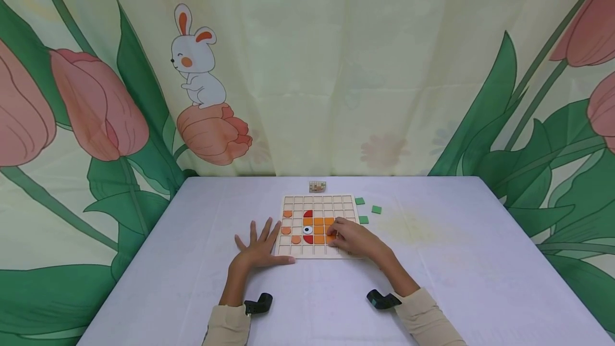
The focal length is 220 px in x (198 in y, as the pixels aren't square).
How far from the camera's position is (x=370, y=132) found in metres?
0.652

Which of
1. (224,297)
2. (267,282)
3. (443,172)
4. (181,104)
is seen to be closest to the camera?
(224,297)

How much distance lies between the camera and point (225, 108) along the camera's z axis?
639 mm

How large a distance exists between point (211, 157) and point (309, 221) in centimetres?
40.5

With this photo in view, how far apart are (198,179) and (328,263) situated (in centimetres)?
55.7

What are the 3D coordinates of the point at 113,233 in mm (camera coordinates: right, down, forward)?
(-457, 158, 536)

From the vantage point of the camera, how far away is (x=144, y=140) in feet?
2.047

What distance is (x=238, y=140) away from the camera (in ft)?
2.370

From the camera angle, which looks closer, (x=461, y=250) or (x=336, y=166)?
(x=461, y=250)

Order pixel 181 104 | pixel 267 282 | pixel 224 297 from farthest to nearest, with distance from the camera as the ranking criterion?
pixel 181 104, pixel 267 282, pixel 224 297

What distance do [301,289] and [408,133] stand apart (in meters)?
0.535

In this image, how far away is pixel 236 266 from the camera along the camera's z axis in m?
0.466

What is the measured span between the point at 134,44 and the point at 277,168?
1.685 feet

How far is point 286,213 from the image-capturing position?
25.76 inches

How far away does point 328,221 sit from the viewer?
62.7cm

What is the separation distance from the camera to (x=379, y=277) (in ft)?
1.655

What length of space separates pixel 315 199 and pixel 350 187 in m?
0.128

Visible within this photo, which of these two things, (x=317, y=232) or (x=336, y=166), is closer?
(x=317, y=232)

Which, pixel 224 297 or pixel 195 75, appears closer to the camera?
pixel 224 297

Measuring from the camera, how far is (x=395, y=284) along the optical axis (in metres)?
0.433

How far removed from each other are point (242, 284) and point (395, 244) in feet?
1.249

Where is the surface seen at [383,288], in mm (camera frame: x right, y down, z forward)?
(170, 276, 484)

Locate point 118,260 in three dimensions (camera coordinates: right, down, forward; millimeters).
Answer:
(-447, 233, 540)
